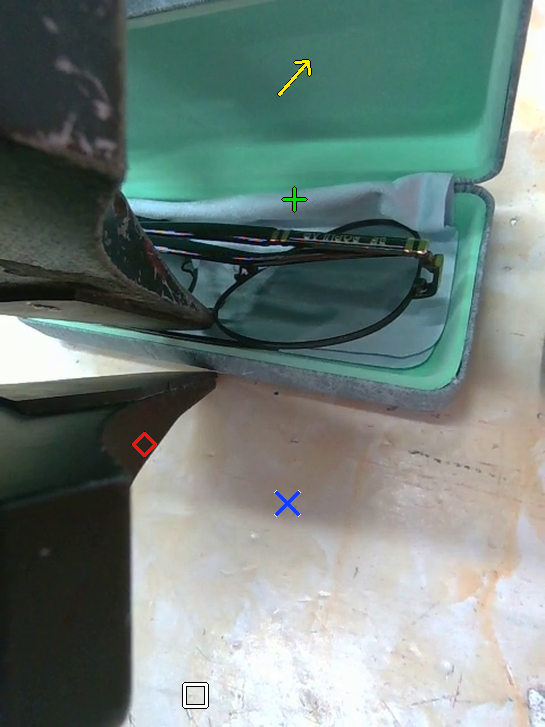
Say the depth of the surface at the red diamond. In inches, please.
around 3.4 inches
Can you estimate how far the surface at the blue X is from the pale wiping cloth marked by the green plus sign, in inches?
around 3.8 inches
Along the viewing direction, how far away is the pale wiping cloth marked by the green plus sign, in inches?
around 5.7 inches
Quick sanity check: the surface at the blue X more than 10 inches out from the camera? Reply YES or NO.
NO
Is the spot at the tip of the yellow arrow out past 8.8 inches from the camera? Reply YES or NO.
NO
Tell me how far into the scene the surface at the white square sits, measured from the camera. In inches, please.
around 4.6 inches
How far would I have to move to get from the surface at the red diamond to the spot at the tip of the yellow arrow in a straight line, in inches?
around 4.2 inches
